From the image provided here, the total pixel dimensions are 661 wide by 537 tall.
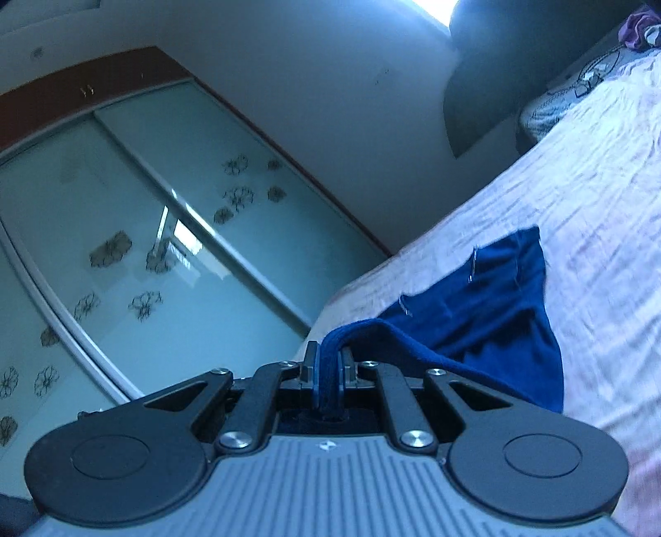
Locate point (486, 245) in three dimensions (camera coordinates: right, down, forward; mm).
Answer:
(260, -52, 458)

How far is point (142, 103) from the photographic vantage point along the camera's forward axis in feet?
4.450

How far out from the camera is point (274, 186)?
164.1 cm

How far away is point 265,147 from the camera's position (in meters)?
1.757

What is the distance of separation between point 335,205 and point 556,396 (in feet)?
5.712

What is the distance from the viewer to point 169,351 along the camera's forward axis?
997mm

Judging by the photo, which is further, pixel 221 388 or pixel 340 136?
pixel 340 136

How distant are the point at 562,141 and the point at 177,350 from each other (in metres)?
1.309

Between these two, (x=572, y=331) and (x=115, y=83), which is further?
(x=115, y=83)

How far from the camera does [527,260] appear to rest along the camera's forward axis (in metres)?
0.324

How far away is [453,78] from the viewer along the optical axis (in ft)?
3.699

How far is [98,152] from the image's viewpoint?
1.104 meters

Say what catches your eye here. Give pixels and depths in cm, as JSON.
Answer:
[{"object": "cloth", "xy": [496, 305], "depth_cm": 32.1}]

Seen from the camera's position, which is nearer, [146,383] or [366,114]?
[146,383]

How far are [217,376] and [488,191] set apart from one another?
0.738 m

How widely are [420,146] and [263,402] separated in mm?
1602

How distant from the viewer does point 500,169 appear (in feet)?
4.220

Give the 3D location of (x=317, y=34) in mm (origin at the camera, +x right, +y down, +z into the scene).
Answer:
(-58, -1279, 1256)
